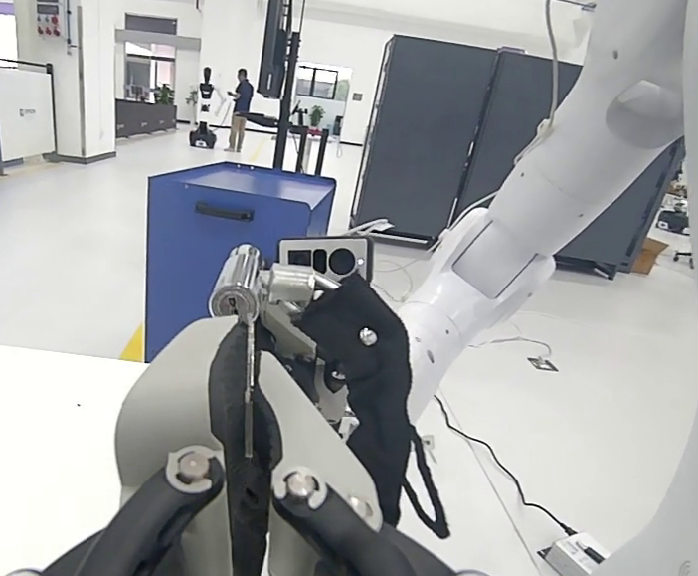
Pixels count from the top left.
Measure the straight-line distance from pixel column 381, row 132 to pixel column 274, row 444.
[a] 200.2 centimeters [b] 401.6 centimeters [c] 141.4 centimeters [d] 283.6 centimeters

[b]

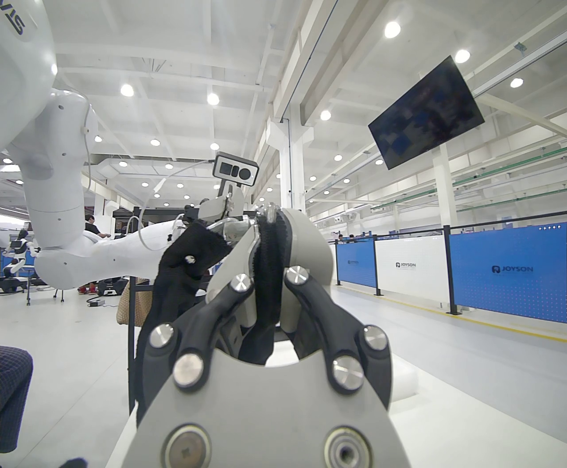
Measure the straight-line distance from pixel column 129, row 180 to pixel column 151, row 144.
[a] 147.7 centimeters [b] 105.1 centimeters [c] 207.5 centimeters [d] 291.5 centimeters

[a]

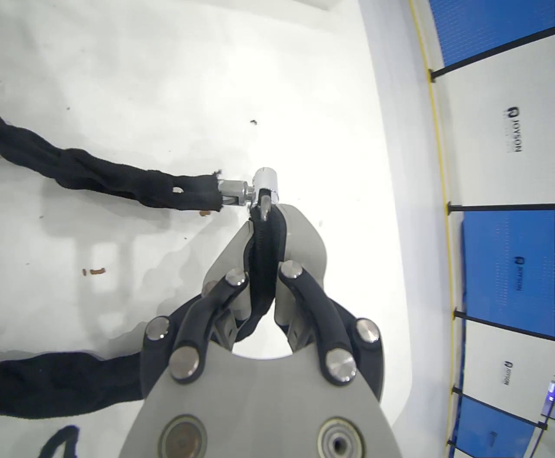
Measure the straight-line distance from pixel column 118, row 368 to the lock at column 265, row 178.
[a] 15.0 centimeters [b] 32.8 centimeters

[a]

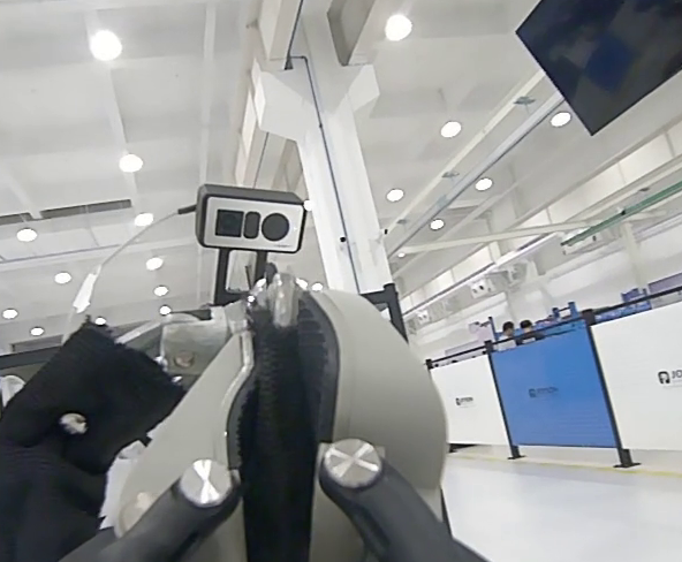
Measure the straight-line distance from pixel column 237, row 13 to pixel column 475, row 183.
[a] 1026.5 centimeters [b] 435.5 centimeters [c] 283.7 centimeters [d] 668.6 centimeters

[c]

